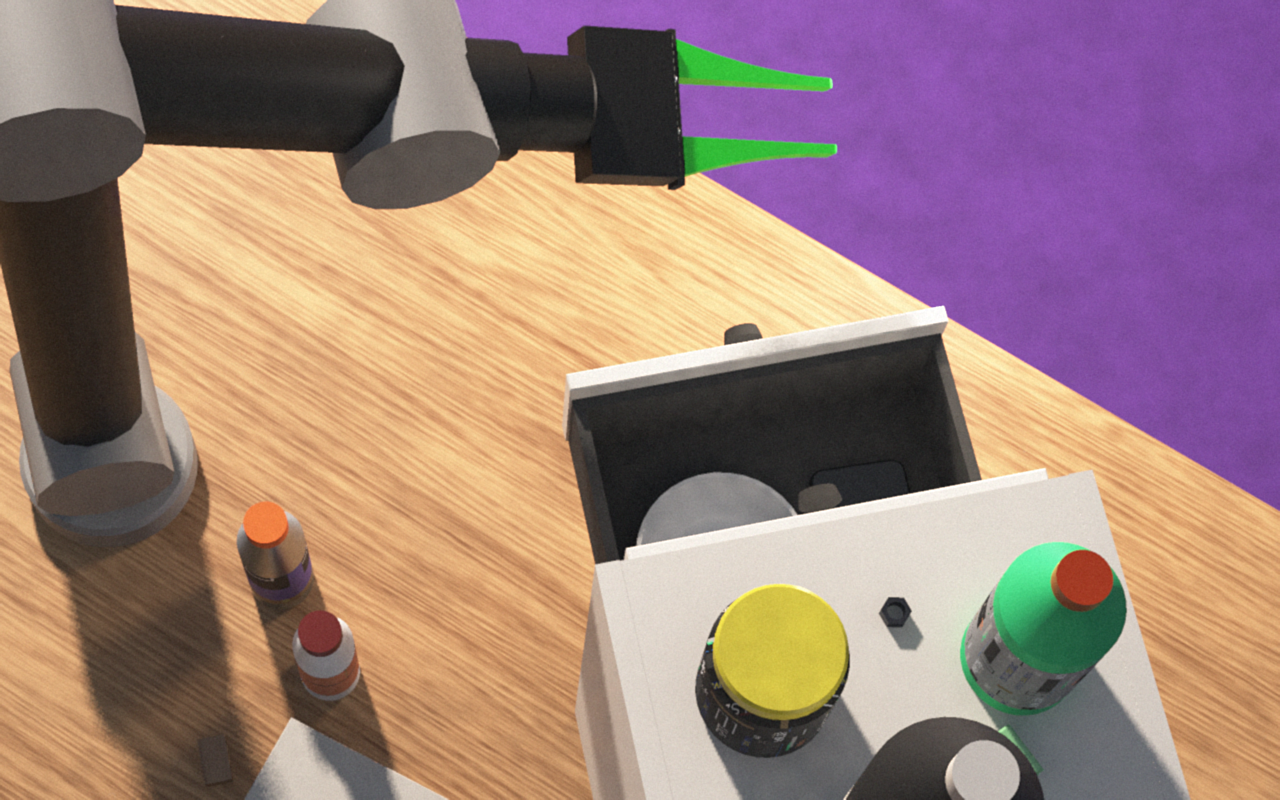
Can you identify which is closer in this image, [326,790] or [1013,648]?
[1013,648]

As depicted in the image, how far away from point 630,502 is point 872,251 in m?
1.079

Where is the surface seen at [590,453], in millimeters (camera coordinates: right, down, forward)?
(-33, 36, 1572)

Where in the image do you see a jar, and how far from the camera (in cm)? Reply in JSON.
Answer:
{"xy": [772, 670], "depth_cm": 126.5}

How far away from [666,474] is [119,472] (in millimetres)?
381

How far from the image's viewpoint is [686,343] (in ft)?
6.032

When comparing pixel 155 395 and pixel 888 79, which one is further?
pixel 888 79

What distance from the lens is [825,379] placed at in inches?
64.25

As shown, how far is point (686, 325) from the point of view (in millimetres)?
1844

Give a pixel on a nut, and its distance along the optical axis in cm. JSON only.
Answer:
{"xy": [901, 605], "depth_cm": 138.1}

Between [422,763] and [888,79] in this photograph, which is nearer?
[422,763]

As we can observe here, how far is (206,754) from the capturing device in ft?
5.554

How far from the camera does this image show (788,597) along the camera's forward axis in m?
1.280

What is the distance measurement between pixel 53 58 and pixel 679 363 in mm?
533

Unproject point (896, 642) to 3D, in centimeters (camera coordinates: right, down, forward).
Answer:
(15.0, 14.2, 137.8)

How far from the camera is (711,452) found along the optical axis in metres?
1.663

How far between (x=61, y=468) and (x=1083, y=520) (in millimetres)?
697

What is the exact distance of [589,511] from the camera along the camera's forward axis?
160.3cm

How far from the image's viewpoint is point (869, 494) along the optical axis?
1650 mm
